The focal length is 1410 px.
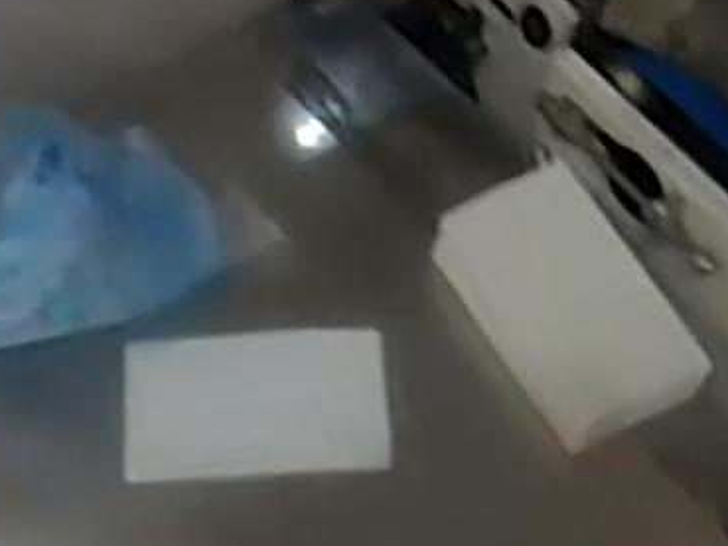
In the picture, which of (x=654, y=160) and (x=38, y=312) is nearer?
(x=38, y=312)

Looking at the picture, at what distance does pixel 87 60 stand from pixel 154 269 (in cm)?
16.5

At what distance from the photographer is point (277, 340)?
0.846m

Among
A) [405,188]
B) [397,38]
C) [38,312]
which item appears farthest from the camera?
[397,38]

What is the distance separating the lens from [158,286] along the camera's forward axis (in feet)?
2.699

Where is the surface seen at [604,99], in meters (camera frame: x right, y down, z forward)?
(0.146, -0.106, 0.868)

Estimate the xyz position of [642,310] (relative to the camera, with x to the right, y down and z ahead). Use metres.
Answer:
(0.152, 0.021, 0.786)

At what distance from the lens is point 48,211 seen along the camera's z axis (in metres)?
0.724

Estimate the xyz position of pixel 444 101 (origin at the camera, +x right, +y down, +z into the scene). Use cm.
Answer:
(5.8, -12.3, 101.3)

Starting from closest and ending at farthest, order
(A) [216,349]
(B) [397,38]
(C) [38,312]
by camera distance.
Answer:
1. (C) [38,312]
2. (A) [216,349]
3. (B) [397,38]

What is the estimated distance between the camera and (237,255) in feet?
2.842

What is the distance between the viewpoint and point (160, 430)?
0.814m

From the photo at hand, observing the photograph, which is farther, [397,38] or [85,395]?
[397,38]

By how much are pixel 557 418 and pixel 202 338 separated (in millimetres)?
216

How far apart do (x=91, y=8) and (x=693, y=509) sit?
18.68 inches

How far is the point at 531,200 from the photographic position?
831 mm

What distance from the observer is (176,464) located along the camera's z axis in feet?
2.640

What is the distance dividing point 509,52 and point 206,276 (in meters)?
0.272

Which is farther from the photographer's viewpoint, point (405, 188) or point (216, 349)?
point (405, 188)

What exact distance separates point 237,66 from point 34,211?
0.823ft

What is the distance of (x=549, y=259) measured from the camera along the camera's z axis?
80.9cm

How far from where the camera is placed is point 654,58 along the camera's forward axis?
2.918 feet

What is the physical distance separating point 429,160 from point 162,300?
0.732ft
